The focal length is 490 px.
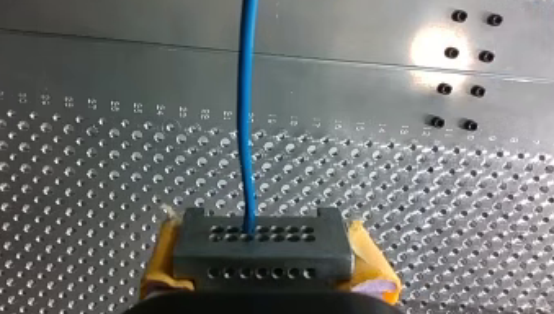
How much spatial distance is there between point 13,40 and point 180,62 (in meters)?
0.14

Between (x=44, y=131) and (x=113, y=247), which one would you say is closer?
(x=44, y=131)

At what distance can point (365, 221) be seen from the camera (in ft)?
1.56

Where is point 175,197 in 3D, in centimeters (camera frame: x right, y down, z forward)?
(-9.5, 3.8, 45.8)

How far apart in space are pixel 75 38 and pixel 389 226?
332 mm

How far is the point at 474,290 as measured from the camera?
503 mm

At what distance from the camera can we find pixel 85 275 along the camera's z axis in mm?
476

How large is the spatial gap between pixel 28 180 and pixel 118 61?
0.14 m

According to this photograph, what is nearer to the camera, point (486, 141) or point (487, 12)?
point (487, 12)

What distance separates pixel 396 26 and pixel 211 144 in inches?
7.45

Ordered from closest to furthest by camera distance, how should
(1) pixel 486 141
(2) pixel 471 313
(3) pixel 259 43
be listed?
(3) pixel 259 43 → (1) pixel 486 141 → (2) pixel 471 313

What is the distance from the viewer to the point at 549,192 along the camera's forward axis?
0.48 meters

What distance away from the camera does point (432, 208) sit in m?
0.47

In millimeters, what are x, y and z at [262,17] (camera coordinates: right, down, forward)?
(-13, -117, 417)

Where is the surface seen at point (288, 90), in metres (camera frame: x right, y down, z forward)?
(0.010, -0.058, 0.435)

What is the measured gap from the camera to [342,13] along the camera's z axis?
420mm

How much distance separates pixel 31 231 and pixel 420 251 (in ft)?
1.23

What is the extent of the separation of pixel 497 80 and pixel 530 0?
0.07m

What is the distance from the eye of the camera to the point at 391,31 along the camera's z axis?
1.398 ft

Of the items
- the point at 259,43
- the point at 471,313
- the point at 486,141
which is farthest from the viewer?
the point at 471,313

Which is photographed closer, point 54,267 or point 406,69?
point 406,69

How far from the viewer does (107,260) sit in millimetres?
475

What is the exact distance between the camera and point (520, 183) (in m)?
0.47
